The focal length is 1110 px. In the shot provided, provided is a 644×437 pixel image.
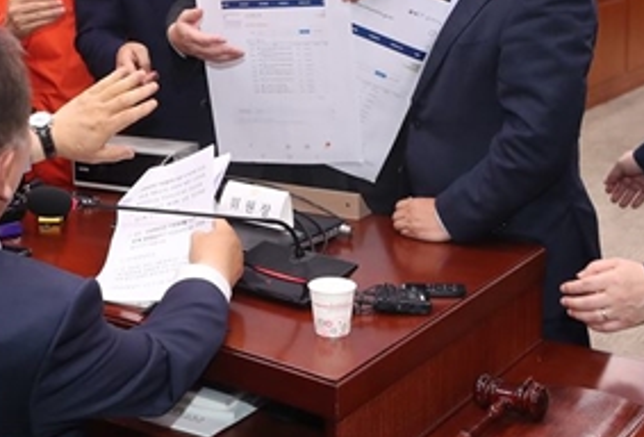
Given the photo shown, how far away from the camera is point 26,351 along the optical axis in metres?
1.23

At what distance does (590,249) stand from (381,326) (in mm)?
664

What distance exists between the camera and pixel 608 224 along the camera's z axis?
489 cm

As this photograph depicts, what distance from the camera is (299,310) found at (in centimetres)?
159

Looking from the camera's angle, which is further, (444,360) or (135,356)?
(444,360)

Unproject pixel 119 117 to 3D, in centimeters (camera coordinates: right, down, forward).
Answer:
(-33, -16, 178)

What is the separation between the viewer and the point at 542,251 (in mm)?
1864

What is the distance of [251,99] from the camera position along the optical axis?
6.58 feet

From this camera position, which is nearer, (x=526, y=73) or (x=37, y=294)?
(x=37, y=294)

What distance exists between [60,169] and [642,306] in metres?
1.16

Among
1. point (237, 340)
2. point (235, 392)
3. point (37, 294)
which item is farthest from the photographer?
point (235, 392)

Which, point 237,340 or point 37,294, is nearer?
point 37,294

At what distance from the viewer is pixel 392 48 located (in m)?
1.92

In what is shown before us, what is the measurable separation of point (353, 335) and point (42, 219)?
0.70 metres

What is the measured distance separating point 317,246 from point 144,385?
20.7 inches

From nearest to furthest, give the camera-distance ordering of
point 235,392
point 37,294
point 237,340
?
point 37,294, point 237,340, point 235,392

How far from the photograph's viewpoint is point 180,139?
2316 mm

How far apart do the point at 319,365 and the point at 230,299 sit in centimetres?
22

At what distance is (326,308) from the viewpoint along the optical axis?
148cm

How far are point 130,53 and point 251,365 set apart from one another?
2.65 ft

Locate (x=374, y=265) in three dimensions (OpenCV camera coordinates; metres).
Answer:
(0.08, 0.07, 1.73)

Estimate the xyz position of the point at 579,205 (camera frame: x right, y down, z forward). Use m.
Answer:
(0.44, -0.03, 2.00)

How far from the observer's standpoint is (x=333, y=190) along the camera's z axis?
202cm
